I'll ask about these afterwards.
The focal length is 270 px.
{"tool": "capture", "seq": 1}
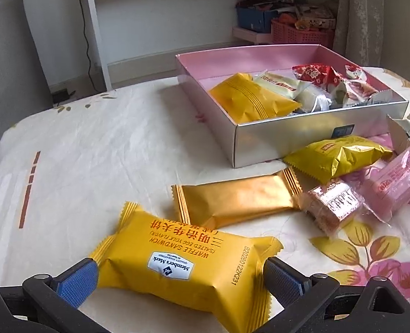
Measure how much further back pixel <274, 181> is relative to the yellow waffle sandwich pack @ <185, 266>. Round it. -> 9 cm
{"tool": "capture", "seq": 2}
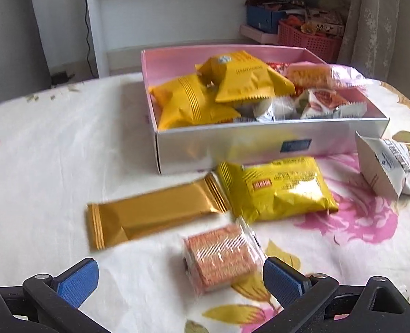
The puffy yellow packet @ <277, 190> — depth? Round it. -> 20 cm
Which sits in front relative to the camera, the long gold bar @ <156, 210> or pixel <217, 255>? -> pixel <217, 255>
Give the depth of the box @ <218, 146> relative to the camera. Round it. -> 22 cm
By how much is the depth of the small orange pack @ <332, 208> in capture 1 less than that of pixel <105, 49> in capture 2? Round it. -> 82 cm
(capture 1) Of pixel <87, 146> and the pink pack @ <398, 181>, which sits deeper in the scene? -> pixel <87, 146>
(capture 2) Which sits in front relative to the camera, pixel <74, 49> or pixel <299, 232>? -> pixel <299, 232>
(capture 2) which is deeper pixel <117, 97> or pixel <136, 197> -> pixel <117, 97>
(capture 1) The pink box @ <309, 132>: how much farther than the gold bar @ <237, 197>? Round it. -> 4 cm
